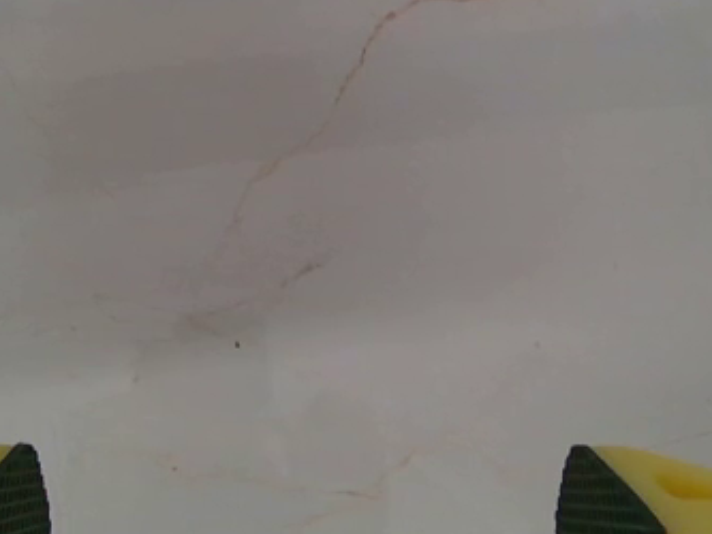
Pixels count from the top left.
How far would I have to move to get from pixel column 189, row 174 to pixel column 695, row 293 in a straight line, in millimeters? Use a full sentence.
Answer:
The Euclidean distance from pixel column 189, row 174 to pixel column 695, row 293 measures 124 mm.
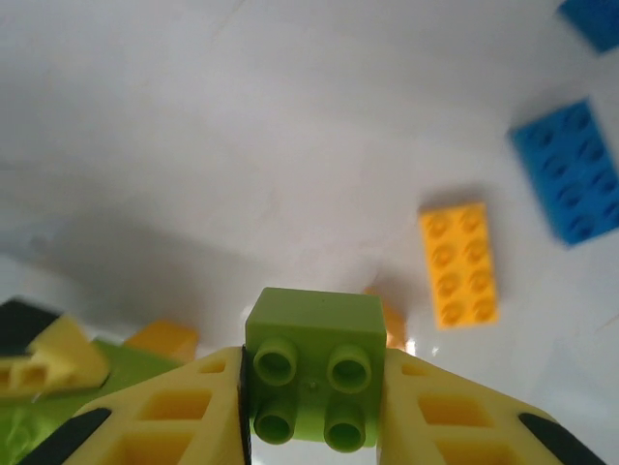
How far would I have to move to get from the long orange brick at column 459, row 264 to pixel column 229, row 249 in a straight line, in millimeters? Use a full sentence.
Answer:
The Euclidean distance from the long orange brick at column 459, row 264 to pixel column 229, row 249 measures 136 mm.
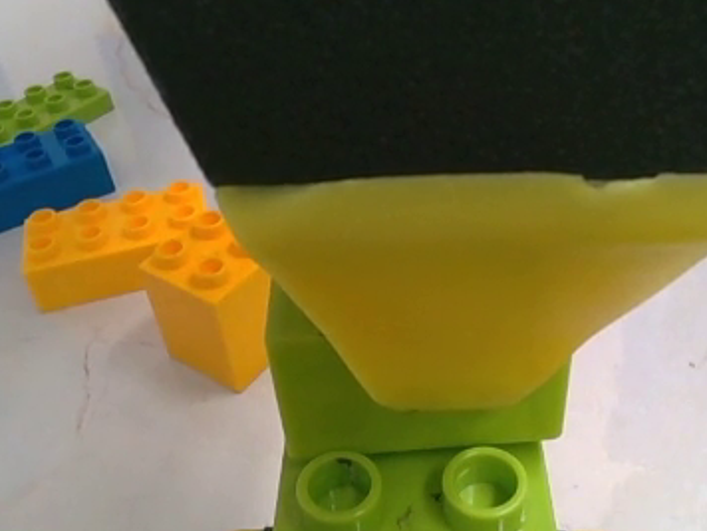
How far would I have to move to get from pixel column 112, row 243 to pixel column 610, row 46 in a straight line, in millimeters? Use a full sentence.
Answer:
The Euclidean distance from pixel column 112, row 243 to pixel column 610, row 46 measures 252 mm.
